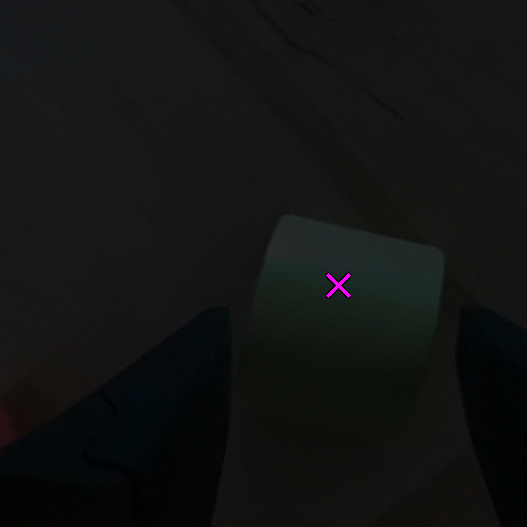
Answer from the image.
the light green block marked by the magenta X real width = 29 millimetres.
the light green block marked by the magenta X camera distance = 105 millimetres.
